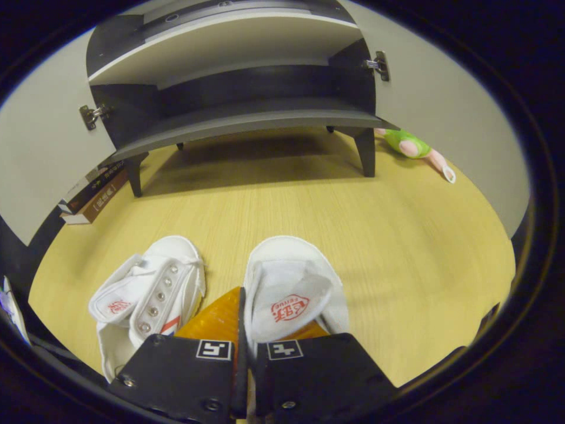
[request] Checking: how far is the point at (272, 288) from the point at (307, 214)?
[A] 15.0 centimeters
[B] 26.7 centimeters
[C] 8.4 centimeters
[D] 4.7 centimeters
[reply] A
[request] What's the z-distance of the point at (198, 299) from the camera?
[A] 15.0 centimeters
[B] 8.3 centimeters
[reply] A
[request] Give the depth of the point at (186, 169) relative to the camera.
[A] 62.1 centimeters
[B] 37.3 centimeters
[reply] B
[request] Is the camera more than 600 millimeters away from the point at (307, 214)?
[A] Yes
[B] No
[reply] B
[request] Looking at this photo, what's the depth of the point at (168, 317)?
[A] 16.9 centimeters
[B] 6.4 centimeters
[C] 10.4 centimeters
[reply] C
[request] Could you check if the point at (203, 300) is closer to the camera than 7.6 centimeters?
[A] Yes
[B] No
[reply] B
